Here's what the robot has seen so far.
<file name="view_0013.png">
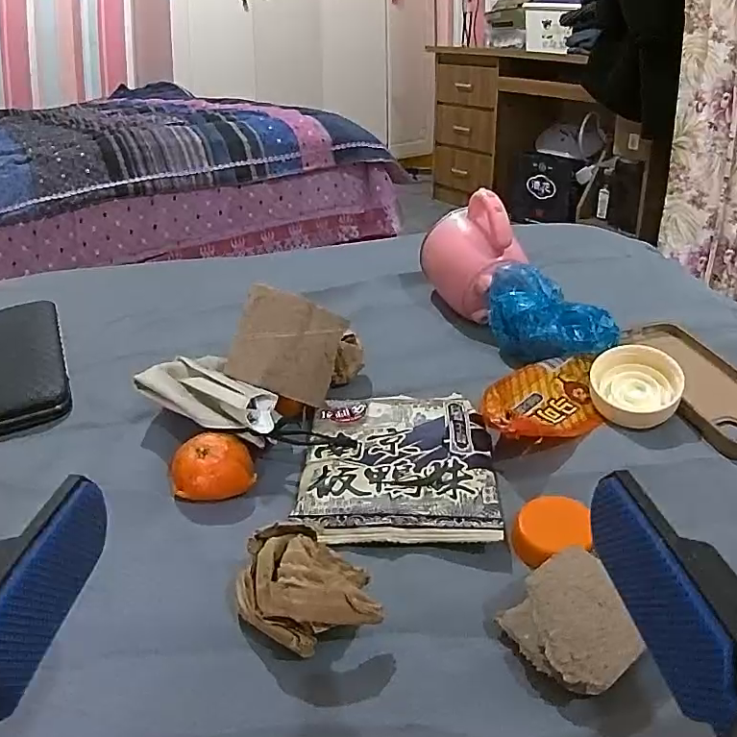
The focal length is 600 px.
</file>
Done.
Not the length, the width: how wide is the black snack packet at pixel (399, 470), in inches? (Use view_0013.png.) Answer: 4 inches.
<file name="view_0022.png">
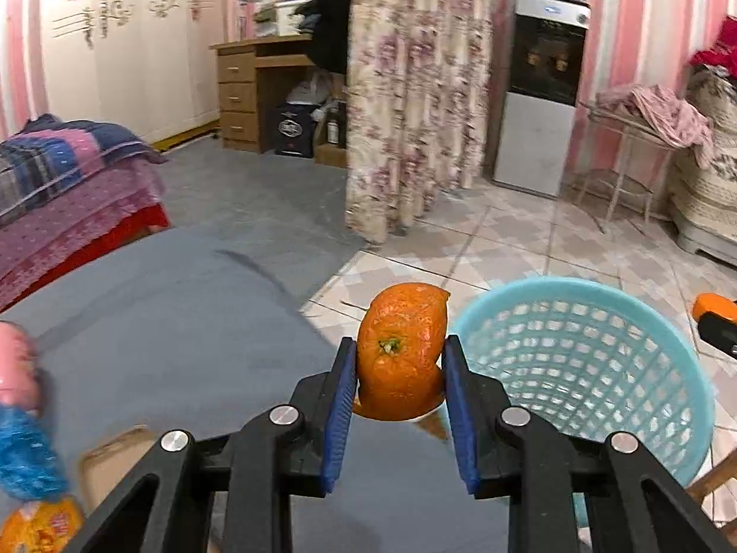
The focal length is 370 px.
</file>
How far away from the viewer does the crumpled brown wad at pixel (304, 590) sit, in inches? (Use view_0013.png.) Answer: 8 inches.
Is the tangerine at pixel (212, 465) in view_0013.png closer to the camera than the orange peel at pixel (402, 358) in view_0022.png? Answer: No.
